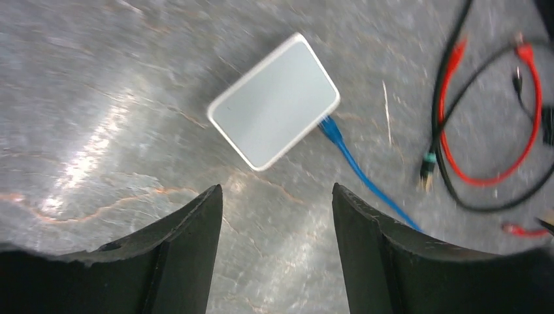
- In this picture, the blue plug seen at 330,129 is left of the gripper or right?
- Right, as far as I can tell.
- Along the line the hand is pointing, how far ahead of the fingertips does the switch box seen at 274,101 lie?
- I'd say 10.5 cm.
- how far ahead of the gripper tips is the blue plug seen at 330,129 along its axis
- 11.1 cm ahead.
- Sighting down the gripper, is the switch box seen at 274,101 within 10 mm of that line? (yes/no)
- No
